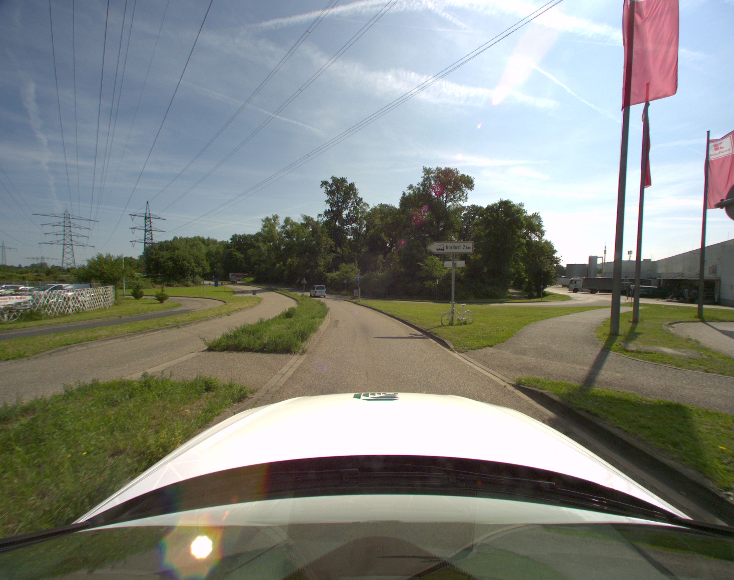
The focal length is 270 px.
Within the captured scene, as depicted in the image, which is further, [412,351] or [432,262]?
[432,262]

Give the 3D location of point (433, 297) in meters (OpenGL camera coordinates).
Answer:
(9.19, -1.30, -40.99)

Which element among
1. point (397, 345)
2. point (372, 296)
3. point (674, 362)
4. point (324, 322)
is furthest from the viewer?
point (372, 296)

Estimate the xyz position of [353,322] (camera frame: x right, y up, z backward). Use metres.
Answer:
(-1.03, -1.85, -14.94)

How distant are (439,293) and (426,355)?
112ft

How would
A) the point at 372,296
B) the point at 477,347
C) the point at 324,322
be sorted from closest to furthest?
the point at 477,347 < the point at 324,322 < the point at 372,296

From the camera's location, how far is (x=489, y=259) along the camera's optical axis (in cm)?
4679

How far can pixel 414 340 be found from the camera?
9237mm

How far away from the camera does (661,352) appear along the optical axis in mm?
6267

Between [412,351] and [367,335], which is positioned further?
[367,335]

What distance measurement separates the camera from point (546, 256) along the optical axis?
192 feet

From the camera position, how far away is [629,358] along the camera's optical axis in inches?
235

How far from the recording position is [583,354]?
6.53m

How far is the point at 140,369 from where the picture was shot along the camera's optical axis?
546cm

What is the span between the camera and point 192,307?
31.7 meters

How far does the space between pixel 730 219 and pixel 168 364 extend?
30.8ft

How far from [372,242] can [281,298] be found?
90.2 feet

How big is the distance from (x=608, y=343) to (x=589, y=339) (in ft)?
2.45

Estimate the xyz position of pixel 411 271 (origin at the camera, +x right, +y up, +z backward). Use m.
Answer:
(7.18, 3.12, -49.99)

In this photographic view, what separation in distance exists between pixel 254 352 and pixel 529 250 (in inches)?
2075

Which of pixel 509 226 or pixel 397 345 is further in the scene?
pixel 509 226

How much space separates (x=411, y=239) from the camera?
163 ft

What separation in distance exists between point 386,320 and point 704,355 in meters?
12.5
